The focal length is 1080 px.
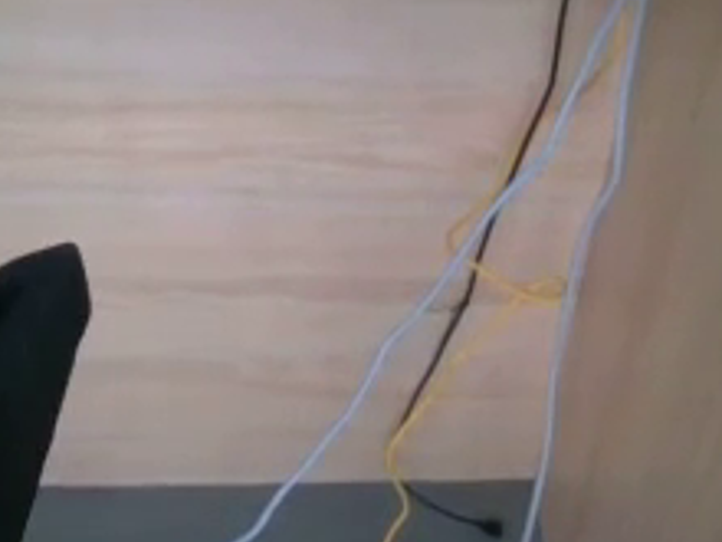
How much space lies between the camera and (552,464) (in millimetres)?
1146

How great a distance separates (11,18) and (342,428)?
546mm

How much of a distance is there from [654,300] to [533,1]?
0.237m

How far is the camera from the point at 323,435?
118.3 centimetres

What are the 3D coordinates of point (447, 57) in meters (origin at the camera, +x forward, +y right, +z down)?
(0.846, 0.065, -0.160)

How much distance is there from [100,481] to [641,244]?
27.93 inches

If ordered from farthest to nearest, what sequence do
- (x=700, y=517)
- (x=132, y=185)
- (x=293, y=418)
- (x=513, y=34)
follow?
(x=293, y=418), (x=132, y=185), (x=513, y=34), (x=700, y=517)

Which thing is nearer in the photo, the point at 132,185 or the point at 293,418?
the point at 132,185

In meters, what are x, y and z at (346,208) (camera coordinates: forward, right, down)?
(0.954, -0.015, -0.050)

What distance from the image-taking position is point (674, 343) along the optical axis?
29.49 inches

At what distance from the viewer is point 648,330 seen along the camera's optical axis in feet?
2.655

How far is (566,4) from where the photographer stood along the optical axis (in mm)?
810

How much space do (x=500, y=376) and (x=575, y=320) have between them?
109 mm

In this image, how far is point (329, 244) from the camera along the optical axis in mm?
983

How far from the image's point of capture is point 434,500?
1215 millimetres

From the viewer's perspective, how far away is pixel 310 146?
0.909 metres

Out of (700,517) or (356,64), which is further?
(356,64)

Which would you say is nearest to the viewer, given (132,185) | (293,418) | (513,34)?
(513,34)

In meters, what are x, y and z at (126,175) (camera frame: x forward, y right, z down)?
(0.933, -0.198, -0.076)

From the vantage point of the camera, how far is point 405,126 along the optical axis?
893mm

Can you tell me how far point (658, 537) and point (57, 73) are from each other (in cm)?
57.4

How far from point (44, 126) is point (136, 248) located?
5.60 inches

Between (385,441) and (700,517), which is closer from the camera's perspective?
(700,517)
